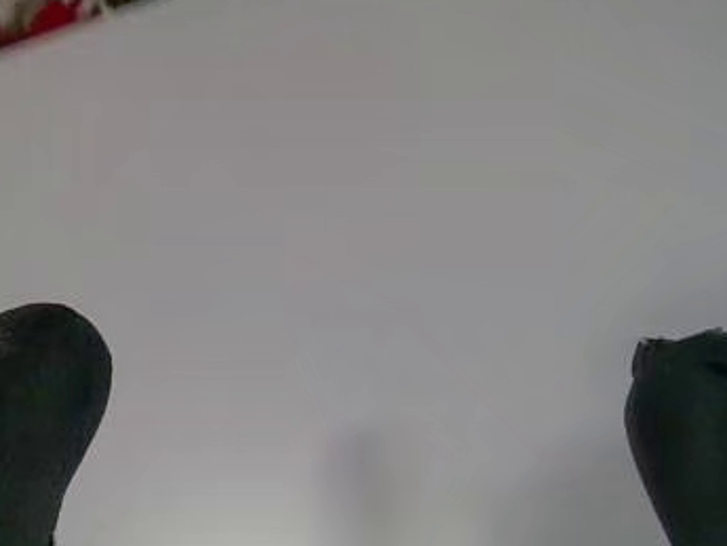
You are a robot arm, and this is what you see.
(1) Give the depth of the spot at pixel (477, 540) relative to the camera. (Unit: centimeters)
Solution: 20.9cm from the camera.
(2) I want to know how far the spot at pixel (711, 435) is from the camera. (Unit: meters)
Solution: About 0.087m.
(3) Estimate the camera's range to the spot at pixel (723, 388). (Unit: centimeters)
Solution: I'd say 8.6cm.
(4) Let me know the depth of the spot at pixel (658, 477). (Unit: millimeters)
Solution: Roughly 99mm from the viewpoint.
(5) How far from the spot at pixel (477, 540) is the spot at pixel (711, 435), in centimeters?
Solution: It comes to 13.1cm.
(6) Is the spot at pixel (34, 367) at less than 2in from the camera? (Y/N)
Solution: N
